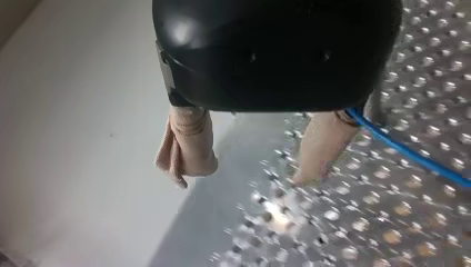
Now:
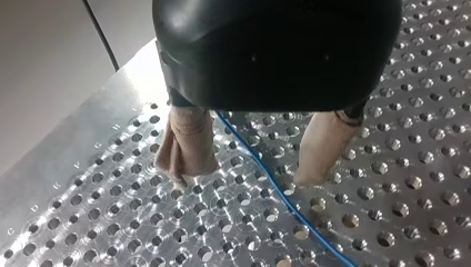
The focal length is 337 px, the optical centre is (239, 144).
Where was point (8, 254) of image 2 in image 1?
out of view
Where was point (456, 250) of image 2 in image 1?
out of view
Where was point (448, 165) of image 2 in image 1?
out of view
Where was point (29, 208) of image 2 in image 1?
[213, 258]
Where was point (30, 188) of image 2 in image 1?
[205, 237]
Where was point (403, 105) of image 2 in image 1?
out of view
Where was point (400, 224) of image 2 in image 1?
out of view
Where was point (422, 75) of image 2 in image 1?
out of view
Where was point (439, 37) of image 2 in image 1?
out of view
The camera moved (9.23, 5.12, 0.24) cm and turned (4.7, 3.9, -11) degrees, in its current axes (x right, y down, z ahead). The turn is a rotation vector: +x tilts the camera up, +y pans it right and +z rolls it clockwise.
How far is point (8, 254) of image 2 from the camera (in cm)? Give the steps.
Same point in image 1: out of view, so can't triangulate
Estimated depth ≈ 21.6 cm
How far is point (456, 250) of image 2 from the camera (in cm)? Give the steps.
Same point in image 1: out of view, so can't triangulate
Estimated depth ≈ 17.3 cm
